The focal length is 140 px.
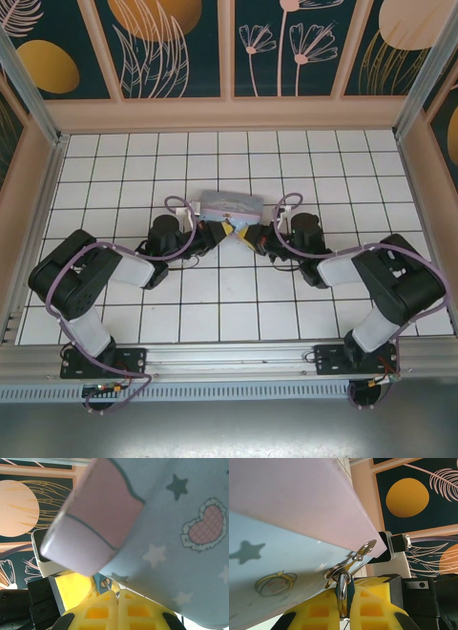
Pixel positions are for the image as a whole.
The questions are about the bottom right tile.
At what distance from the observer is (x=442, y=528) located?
1.947ft

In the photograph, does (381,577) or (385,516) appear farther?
(385,516)

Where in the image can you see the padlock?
[350, 589]

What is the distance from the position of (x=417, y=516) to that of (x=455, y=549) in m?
0.20

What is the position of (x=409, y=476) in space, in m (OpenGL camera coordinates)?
(0.300, 0.309, -0.631)

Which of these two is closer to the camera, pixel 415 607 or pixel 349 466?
pixel 415 607

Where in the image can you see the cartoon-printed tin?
(272, 565)

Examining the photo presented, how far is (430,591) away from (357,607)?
0.421ft

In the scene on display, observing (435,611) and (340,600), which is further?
(435,611)

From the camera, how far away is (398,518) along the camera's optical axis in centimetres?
65.4

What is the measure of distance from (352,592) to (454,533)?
67.8 cm

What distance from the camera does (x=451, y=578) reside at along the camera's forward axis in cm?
19.7

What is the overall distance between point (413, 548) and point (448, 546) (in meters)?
0.13

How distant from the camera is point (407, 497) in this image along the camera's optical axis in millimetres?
636

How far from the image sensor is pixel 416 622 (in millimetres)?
147

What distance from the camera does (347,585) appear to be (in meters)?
0.08

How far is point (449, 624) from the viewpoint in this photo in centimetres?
19.3

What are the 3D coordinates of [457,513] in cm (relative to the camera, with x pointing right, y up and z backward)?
(46.9, 12.5, -57.3)

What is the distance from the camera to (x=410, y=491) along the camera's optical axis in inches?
24.86
